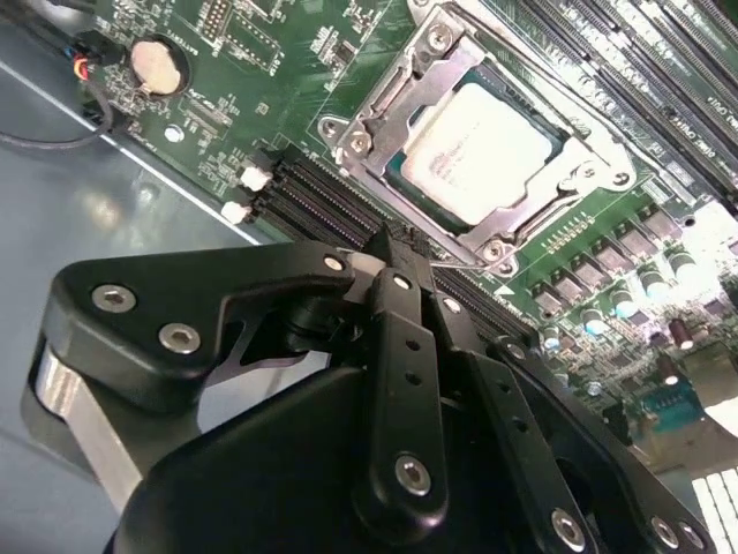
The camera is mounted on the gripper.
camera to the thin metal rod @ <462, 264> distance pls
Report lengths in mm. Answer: 199 mm
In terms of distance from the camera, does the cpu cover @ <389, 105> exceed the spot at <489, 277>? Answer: nope
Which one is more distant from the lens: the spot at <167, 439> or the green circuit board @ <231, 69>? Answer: the green circuit board @ <231, 69>
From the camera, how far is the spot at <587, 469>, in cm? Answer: 9.3 cm
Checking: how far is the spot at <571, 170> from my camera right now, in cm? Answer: 16.0 cm
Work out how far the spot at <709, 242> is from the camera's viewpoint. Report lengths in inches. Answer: 6.7 in
